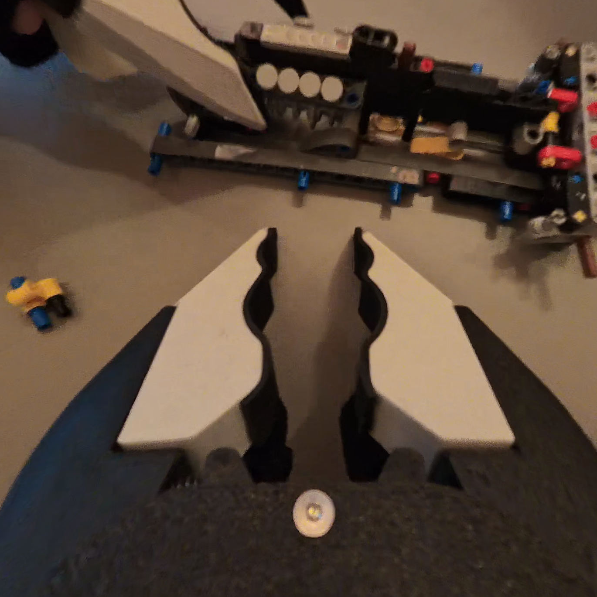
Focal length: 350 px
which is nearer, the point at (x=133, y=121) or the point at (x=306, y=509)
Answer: The point at (x=306, y=509).
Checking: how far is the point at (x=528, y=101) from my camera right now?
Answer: 12.5 cm.
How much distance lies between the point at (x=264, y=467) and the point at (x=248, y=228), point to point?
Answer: 9.6 cm.
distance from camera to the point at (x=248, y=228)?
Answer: 15.5 cm.
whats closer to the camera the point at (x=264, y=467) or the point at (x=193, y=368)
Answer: The point at (x=193, y=368).
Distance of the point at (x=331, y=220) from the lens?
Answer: 15.4 cm.
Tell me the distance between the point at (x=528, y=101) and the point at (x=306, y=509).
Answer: 15.7 cm.
